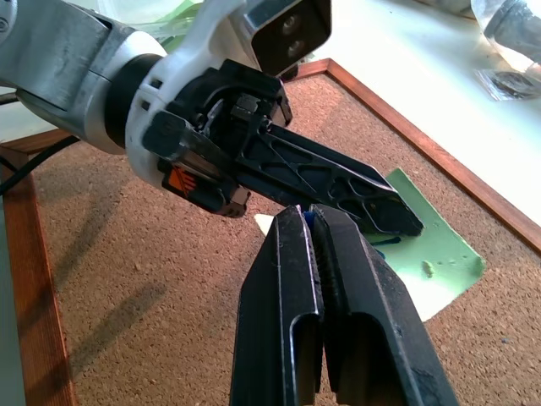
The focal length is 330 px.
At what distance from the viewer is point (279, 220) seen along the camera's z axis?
8.7cm

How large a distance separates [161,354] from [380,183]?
12.8 cm

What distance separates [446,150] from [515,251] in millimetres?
95

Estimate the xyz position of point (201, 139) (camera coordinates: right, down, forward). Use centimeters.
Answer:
(-2.2, -2.2, 11.5)

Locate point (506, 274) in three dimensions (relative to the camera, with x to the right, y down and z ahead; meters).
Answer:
(0.144, 0.043, 0.196)

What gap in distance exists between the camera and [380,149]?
0.260 m

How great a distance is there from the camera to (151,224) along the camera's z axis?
0.669 feet

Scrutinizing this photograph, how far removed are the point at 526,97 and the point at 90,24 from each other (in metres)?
0.378

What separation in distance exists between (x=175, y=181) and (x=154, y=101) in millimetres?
30

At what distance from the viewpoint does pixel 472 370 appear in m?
0.161

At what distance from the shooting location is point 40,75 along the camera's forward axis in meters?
0.125

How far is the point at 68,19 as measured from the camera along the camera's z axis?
0.406ft

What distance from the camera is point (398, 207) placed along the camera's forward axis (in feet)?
0.396

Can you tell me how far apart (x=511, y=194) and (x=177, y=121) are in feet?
0.810

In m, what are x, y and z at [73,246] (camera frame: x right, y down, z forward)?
(-0.113, 0.025, 0.192)

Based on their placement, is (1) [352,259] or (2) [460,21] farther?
(2) [460,21]

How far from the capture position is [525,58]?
0.318 m

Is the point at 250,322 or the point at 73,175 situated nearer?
the point at 250,322

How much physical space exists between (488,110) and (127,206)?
1.071 feet

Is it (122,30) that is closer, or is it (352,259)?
(352,259)

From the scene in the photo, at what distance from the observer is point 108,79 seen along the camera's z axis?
0.127 m

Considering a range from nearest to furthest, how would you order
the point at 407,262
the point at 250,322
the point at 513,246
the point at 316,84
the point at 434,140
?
the point at 250,322 < the point at 407,262 < the point at 513,246 < the point at 434,140 < the point at 316,84

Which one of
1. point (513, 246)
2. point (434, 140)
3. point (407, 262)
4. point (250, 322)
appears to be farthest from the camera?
point (434, 140)
